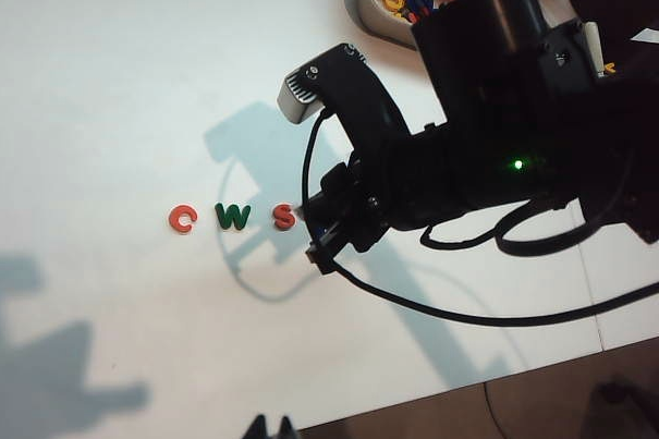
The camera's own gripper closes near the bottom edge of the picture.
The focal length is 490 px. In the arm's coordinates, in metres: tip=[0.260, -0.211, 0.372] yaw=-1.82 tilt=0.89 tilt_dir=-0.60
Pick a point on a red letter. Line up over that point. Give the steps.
Red letter: at (181, 210)
Spot straight below the gripper: (134, 401)
Error right in the image ≈ 0.018 m
Error up in the image ≈ 0.161 m
Image right, in the arm's axes = (cos(yaw), sin(yaw)) = (cos(-1.82), sin(-1.82)) = (-0.247, -0.969)
Image up, in the arm's axes = (-sin(yaw), cos(yaw)) = (0.969, -0.247)
Move = error right × image right + error up × image up = 0.018 × (-0.247, -0.969) + 0.161 × (0.969, -0.247) = (0.152, -0.057) m
Target = tip + move = (0.260, -0.211) + (0.152, -0.057) = (0.412, -0.268) m
Length of the move = √(0.152² + (-0.057)²) = 0.162 m
Lined up to begin with (within 0.02 m)? 0.162 ≥ 0.02, so no
